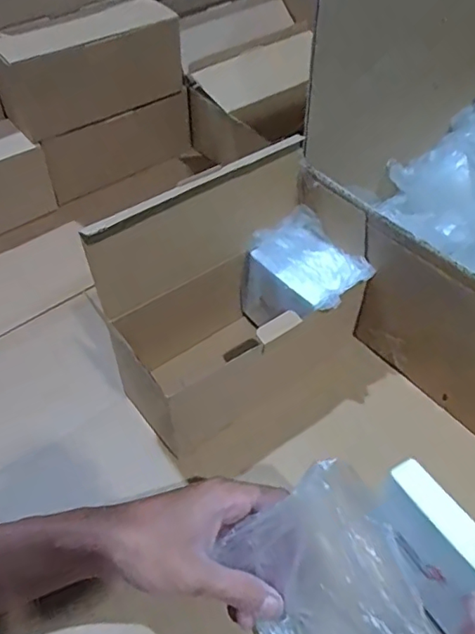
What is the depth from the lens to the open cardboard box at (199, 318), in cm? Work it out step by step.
Edge pixels: (123, 391), (364, 290)
Physical span across the view ≈ 22.5 cm
Span in the image = √((364 - 123)² + (391 - 290)²) = 261 px
Focal length ≈ 520 px
Distance = focal length × physical span / span in the image = 520 × 22.5 / 261 = 44.8 cm
